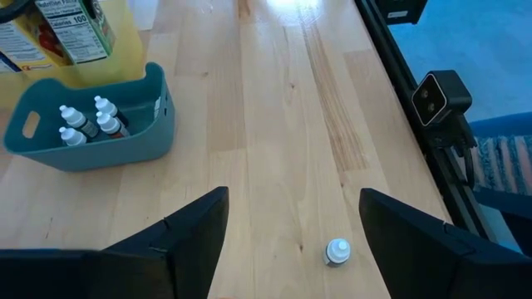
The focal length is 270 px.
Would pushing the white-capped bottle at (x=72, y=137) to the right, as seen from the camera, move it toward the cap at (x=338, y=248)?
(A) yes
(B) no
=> (A)
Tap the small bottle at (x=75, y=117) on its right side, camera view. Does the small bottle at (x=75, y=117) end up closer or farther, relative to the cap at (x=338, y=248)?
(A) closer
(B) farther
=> (B)
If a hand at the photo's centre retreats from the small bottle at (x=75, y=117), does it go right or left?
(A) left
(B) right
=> (B)
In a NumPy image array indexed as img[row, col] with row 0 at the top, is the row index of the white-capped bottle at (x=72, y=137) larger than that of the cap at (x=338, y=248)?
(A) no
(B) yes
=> (A)
